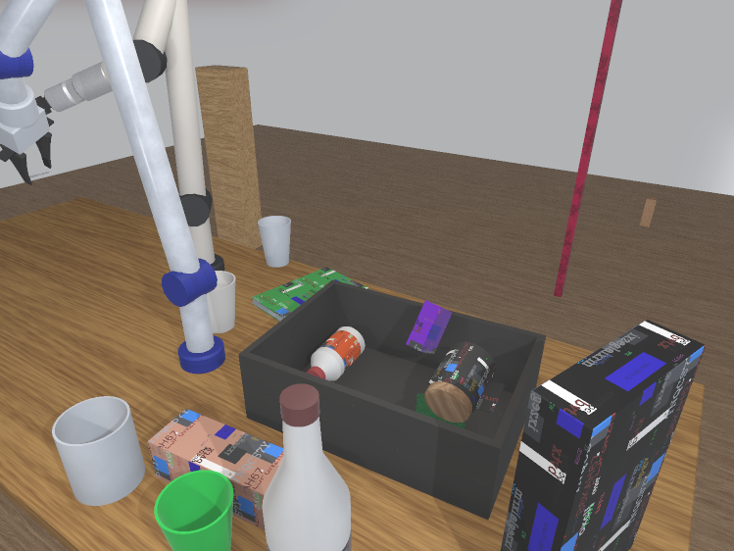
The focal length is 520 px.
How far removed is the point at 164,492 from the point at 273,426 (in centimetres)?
22.1

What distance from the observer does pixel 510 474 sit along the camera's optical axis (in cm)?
71.3

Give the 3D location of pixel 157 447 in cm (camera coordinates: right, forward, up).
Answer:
(-26.9, 66.8, -22.1)

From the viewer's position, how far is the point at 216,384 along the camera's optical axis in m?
0.876

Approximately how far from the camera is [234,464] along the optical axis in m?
0.641

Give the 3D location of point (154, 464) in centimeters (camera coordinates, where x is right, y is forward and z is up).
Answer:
(-28.2, 69.1, -25.0)

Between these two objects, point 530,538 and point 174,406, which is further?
point 174,406

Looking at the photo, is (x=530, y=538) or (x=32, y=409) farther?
(x=32, y=409)

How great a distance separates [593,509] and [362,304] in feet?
1.755

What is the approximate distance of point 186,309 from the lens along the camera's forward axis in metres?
0.857

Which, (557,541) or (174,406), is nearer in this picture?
(557,541)

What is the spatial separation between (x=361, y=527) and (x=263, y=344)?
291 mm

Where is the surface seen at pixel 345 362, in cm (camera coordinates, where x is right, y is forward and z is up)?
(-3.6, 86.7, -14.4)

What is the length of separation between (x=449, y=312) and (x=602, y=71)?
1.975 metres

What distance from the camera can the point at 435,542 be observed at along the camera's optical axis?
0.622 metres

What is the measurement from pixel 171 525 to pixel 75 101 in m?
0.776

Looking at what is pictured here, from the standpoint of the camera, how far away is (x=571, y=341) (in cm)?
245.9

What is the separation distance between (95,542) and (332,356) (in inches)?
15.73

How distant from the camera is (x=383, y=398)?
84.3cm

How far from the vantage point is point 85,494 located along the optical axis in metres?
0.655

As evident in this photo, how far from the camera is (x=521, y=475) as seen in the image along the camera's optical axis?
463 mm
